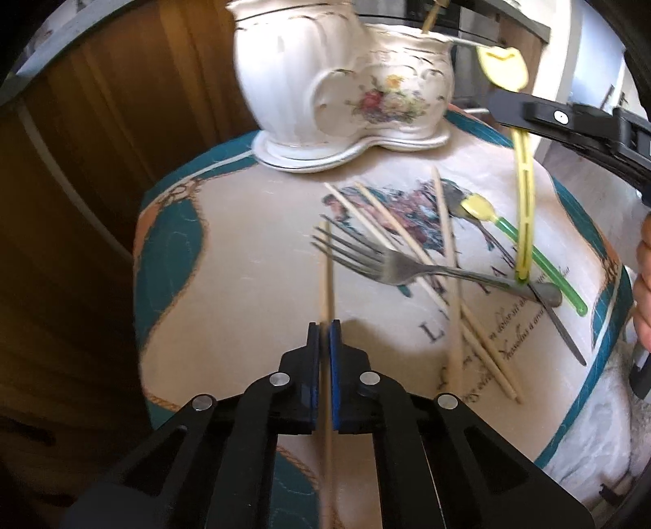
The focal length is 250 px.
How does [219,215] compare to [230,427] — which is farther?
[219,215]

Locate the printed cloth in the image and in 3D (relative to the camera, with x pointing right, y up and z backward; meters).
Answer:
[251, 227], at (-0.053, 0.029, -0.173)

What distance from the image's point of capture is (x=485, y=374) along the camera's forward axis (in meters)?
0.108

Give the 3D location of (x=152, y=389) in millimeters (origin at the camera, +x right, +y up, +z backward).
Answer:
(-106, -73, -113)

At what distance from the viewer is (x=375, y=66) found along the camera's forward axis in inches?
4.96

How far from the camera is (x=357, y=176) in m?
0.194

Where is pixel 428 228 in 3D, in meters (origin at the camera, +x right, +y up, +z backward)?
(0.071, 0.028, -0.163)

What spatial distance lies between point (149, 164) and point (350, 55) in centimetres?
37.3

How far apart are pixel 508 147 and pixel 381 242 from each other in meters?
0.238

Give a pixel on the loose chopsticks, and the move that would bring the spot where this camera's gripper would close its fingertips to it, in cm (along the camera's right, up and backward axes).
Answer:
(447, 251), offset (8.0, 4.6, -2.1)

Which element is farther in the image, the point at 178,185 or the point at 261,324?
the point at 178,185

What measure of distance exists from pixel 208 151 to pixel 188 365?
21.5 centimetres

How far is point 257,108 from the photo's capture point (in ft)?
0.473

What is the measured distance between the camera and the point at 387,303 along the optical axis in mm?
137

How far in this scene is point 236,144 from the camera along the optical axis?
0.759 ft

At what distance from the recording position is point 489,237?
0.508 feet

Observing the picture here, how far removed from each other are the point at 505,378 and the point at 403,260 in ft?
0.318

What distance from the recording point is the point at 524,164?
0.090 metres

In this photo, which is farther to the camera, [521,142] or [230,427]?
[521,142]
